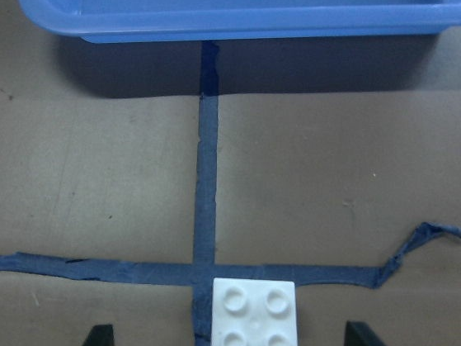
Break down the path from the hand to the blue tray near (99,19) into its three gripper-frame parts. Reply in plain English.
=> 6.1 cm to the left, 14.2 cm up and 4.0 cm forward in the gripper frame.
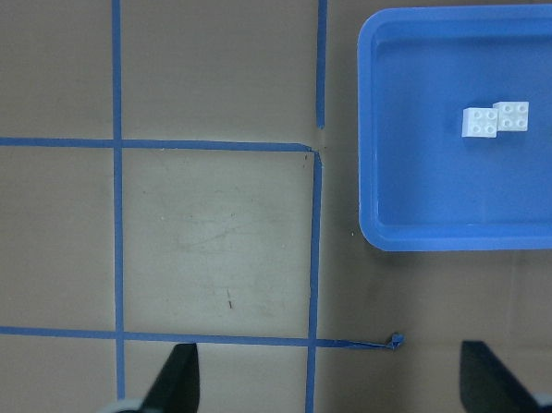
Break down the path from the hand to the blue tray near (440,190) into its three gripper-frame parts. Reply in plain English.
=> 15.5 cm to the right, 2.3 cm up and 34.7 cm forward in the gripper frame.
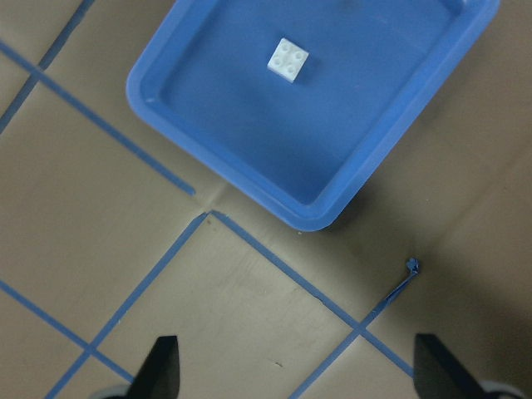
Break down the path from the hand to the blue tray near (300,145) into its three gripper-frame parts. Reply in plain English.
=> 2.4 cm to the right, 9.1 cm up and 28.8 cm forward in the gripper frame.
